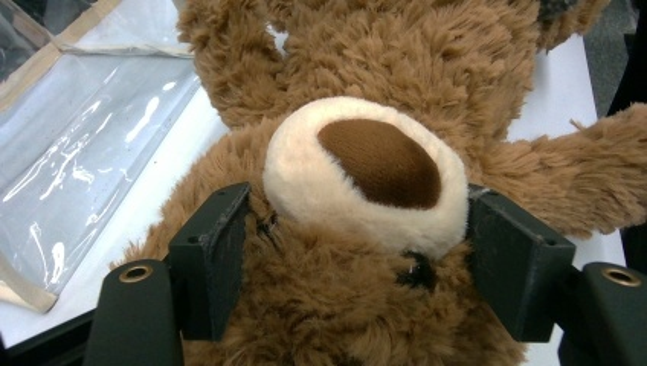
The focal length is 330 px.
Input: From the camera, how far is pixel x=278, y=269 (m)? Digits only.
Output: 0.086
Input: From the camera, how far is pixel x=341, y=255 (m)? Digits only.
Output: 0.084
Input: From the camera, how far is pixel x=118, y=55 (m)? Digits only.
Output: 0.347
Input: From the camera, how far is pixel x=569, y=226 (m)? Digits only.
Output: 0.128
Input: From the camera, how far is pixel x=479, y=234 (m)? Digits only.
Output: 0.087
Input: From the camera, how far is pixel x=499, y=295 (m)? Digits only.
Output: 0.078
